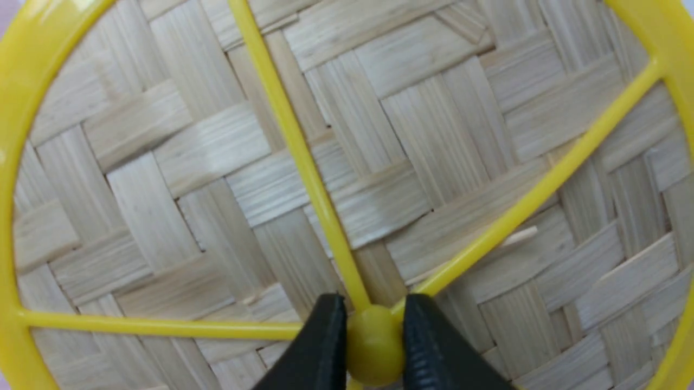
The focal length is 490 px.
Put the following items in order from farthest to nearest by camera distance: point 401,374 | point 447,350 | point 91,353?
1. point 91,353
2. point 401,374
3. point 447,350

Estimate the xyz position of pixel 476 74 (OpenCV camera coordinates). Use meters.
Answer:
(0.031, -0.033, 0.127)

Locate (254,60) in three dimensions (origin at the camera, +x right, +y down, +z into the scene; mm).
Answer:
(-25, -35, 121)

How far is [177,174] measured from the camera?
5.01 inches

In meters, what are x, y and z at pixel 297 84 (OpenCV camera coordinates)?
(-0.015, -0.030, 0.123)

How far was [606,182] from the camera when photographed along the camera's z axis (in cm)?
13.3

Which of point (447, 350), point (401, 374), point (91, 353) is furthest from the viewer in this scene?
point (91, 353)

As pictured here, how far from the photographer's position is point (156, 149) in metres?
0.127

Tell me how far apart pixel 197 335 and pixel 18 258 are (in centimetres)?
5.2

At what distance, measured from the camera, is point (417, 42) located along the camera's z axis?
0.124m

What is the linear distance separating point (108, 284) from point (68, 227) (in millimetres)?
18

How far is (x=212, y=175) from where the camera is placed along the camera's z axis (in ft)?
0.415

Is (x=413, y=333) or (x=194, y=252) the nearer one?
(x=413, y=333)

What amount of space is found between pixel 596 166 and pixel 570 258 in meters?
0.026

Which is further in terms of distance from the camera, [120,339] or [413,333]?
[120,339]

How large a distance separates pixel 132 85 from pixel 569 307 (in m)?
0.130

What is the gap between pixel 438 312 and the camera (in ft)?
0.339

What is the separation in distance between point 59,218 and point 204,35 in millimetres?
62

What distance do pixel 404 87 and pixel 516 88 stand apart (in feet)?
0.097

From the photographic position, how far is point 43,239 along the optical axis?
0.131 meters

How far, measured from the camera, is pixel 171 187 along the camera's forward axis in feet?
0.419

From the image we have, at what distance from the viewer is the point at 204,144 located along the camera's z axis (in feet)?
0.411
